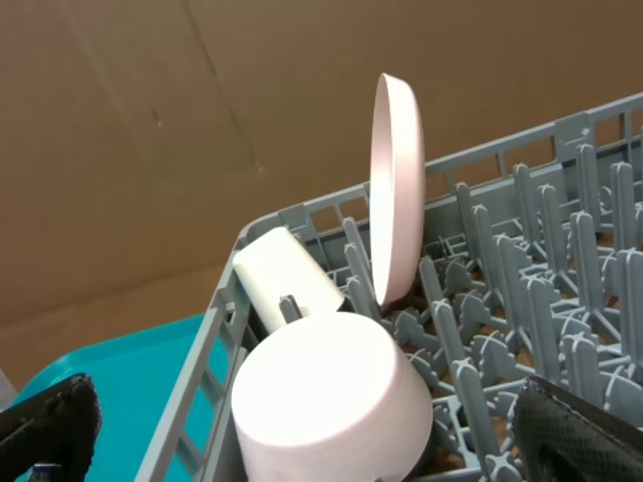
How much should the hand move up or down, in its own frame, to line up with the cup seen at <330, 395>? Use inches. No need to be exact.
It's 4in down in the gripper's frame.
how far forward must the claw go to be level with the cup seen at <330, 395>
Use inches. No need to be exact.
About 4in along the axis.
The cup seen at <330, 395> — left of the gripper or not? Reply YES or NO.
NO
